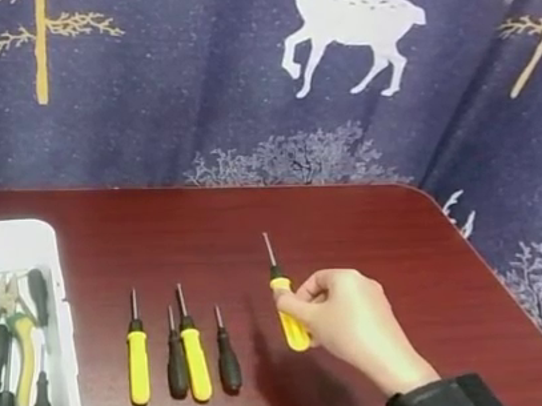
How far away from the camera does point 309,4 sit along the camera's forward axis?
27.01 inches

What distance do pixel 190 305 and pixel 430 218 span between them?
37.6 centimetres

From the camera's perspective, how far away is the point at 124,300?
24.90 inches

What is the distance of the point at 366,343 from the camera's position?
19.59 inches

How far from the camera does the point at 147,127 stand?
2.360ft

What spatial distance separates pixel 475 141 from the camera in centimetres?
91.5

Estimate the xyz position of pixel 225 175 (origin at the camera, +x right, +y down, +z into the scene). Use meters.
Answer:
(-0.059, -0.040, 0.822)

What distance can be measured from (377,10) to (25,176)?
1.490 ft

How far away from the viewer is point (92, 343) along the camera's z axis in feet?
1.929

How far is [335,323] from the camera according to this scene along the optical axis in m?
0.517

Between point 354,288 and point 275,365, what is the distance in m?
0.150

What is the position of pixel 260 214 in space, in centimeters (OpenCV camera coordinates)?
(-1.6, 1.6, 82.9)

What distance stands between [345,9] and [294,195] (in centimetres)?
28.4

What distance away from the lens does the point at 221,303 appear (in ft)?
2.207

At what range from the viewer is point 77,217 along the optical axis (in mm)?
721

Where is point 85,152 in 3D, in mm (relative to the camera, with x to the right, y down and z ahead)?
(-220, -66, 726)
